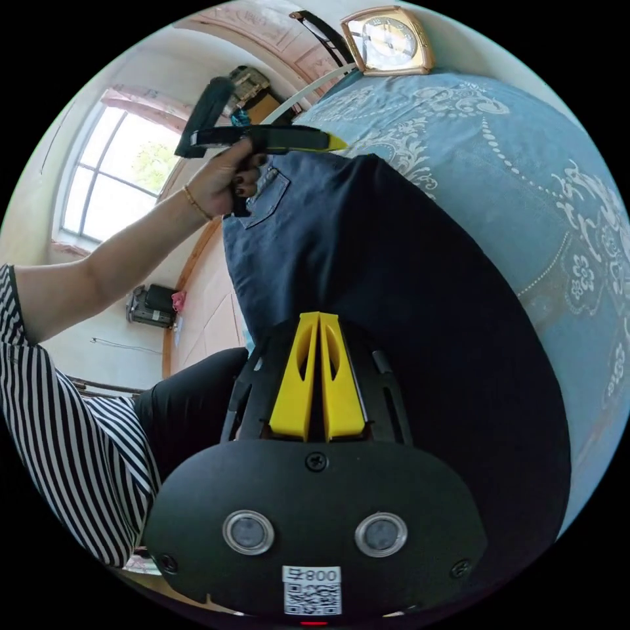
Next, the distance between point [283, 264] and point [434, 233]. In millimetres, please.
189
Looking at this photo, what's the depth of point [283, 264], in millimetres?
249
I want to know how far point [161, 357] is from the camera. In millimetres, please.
2553
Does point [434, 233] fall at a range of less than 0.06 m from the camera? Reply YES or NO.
NO
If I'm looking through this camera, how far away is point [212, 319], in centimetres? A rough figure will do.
166
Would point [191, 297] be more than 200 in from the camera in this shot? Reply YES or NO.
NO
